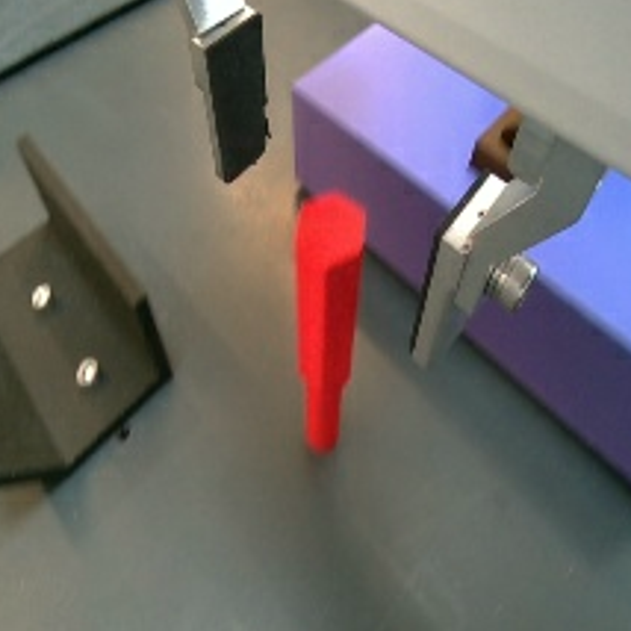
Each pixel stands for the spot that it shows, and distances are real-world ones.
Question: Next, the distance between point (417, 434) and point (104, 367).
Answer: Around 15.4cm

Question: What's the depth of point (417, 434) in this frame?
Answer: Around 21.5cm

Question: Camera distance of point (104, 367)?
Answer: Around 22.4cm

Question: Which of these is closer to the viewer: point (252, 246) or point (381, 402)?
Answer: Point (381, 402)

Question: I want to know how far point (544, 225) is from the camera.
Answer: Around 9.7cm

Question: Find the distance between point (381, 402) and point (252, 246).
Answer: Around 10.5cm

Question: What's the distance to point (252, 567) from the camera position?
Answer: Around 18.7cm

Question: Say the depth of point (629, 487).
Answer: Around 20.4cm

